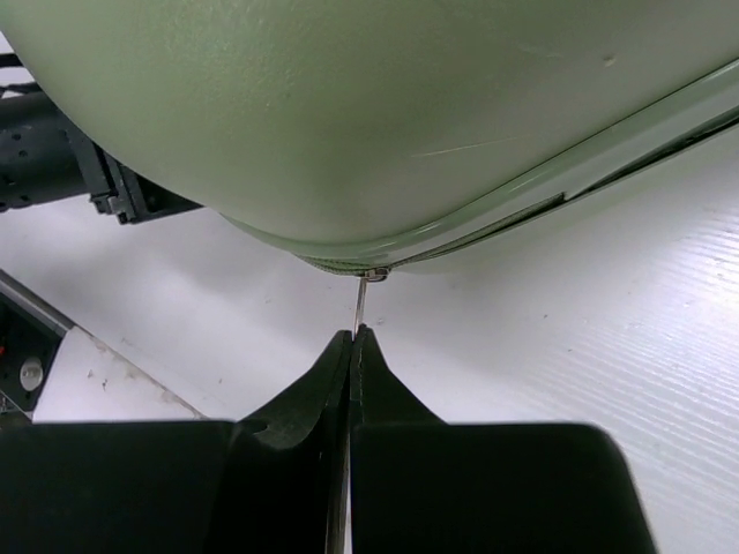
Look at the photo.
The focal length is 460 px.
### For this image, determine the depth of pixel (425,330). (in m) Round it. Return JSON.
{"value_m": 0.26}

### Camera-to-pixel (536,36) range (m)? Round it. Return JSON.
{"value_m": 0.09}

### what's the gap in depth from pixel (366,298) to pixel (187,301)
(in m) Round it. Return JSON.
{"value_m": 0.06}

